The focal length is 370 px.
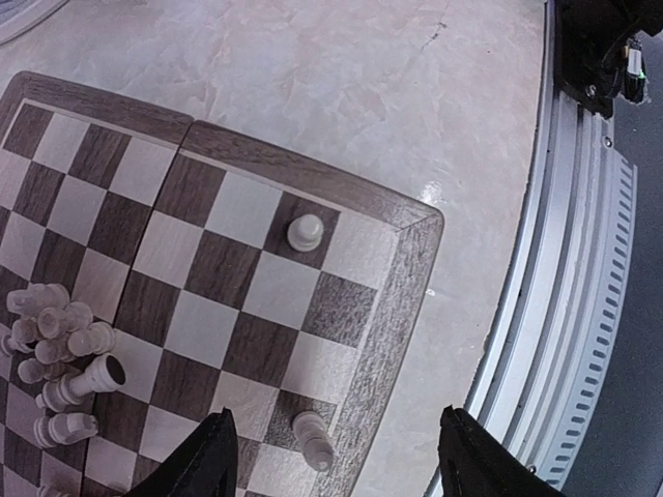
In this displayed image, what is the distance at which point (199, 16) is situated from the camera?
0.203 metres

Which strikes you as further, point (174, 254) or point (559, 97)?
point (559, 97)

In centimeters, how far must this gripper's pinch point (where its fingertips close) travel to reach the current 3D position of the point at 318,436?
6.4

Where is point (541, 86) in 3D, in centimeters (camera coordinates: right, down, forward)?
(17.1, -13.4, 24.7)

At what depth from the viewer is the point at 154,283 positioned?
16.1 cm

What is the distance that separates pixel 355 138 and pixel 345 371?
0.132 metres

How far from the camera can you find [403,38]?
227 millimetres

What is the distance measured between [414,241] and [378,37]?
14.8 centimetres

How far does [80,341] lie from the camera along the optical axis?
128 mm

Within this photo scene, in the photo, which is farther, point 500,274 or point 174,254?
point 500,274

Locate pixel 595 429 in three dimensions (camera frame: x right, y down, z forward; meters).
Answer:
(0.213, 0.146, 0.218)

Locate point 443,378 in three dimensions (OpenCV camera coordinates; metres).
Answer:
(0.068, 0.079, 0.208)

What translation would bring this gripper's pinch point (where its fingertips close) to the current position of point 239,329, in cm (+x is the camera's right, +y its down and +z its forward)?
(-4.5, -1.3, 7.2)

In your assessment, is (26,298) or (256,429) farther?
(256,429)

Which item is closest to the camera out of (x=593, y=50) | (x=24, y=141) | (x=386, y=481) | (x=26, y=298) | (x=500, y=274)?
(x=26, y=298)

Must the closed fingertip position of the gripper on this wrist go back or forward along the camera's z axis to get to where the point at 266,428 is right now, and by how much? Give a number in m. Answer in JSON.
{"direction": "forward", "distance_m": 0.070}

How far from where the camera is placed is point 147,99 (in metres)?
0.193

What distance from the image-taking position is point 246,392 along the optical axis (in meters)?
0.164

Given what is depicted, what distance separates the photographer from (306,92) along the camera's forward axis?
8.26 inches

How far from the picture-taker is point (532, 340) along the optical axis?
221 millimetres

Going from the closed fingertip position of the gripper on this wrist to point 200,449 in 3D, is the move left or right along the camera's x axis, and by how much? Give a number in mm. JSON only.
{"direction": "left", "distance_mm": 31}

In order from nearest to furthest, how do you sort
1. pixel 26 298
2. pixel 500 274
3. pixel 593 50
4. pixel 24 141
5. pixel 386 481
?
1. pixel 26 298
2. pixel 24 141
3. pixel 386 481
4. pixel 500 274
5. pixel 593 50

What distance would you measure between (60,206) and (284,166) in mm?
123

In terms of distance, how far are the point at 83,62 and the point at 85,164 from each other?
9.5cm

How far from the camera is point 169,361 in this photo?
159mm

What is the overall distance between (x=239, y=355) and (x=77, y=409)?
0.314ft
